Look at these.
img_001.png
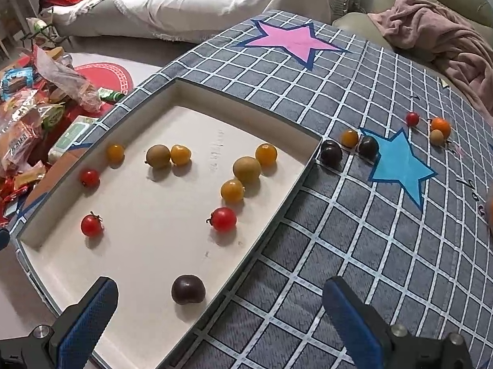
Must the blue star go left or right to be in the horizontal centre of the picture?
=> left
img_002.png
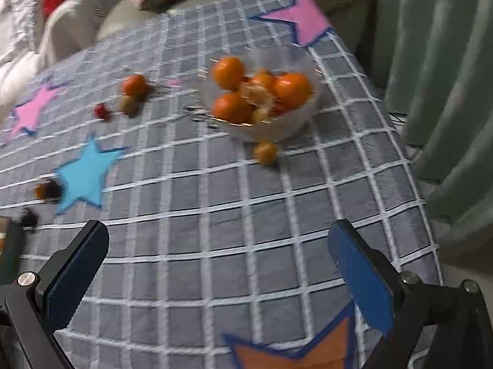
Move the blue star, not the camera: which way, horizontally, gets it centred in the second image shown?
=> right
